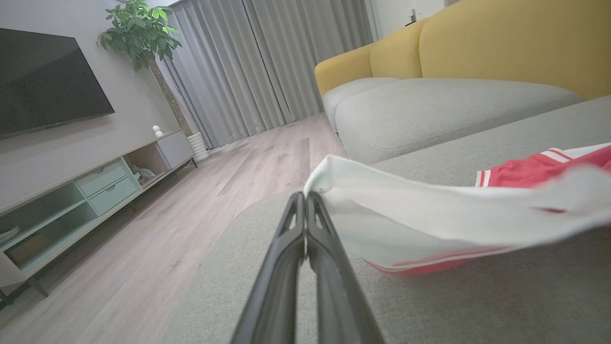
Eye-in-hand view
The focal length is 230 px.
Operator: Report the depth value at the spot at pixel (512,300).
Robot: 16.1 centimeters.
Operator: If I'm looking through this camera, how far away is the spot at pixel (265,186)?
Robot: 159.6 centimeters from the camera.
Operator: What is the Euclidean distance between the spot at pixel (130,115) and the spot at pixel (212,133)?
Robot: Just about 138.0 centimeters.
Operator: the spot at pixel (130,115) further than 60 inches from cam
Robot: Yes.
